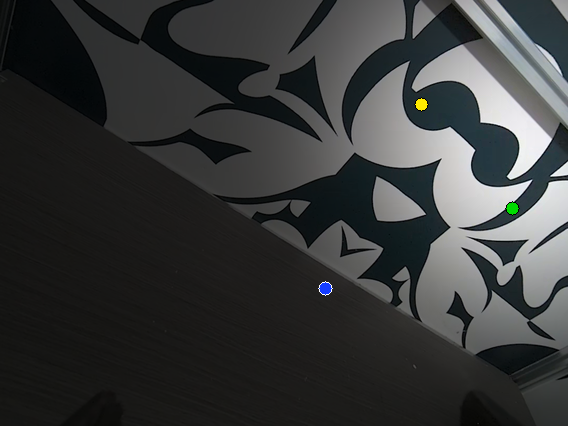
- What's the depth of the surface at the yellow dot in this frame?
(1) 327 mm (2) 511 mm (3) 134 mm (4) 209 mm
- (2)
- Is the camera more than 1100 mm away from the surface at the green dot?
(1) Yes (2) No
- (2)
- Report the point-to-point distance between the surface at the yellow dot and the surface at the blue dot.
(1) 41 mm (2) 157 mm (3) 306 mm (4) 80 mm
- (3)
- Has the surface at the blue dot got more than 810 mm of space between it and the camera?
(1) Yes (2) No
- (2)
